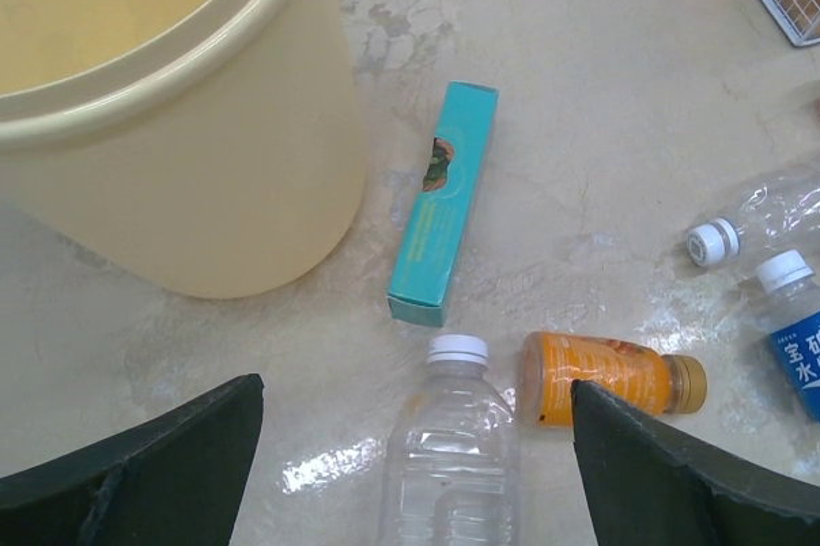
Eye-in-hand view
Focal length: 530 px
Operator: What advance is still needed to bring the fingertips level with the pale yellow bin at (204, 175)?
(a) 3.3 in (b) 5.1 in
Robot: (b)
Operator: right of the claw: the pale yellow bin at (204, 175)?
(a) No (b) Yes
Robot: (a)
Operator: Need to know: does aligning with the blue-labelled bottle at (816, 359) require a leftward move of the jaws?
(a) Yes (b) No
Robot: (b)
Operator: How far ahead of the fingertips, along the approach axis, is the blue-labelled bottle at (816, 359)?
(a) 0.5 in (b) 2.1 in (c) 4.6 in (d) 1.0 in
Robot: (c)
